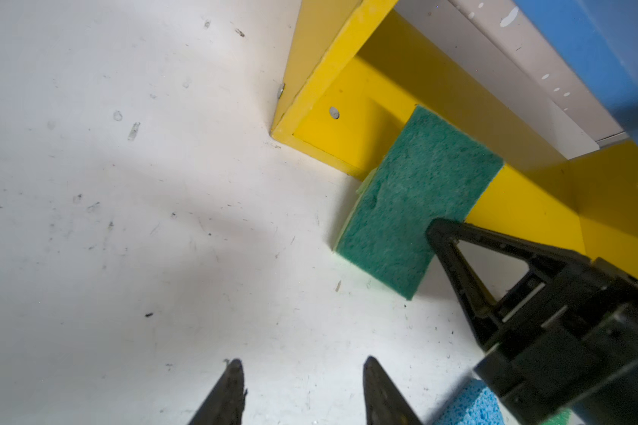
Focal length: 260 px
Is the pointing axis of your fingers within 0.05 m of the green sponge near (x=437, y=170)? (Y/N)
N

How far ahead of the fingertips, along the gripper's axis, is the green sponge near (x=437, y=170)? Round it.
12 cm

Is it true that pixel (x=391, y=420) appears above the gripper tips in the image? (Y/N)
N

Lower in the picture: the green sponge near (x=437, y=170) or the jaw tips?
the jaw tips

